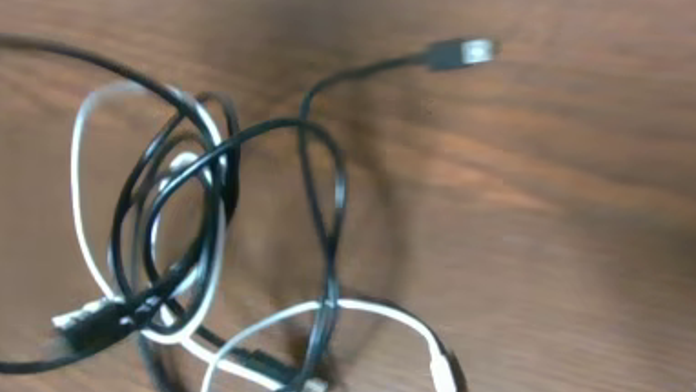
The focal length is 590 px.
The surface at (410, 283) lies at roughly 29.5 cm from the camera.
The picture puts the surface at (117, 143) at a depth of 40.5 cm.
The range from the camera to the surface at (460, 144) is 31.3 cm.
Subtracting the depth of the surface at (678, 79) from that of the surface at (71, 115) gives 14.9 cm.
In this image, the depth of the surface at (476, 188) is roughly 30.0 cm.
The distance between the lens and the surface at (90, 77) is 44.0 cm.
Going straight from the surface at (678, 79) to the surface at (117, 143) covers 33.7 cm.
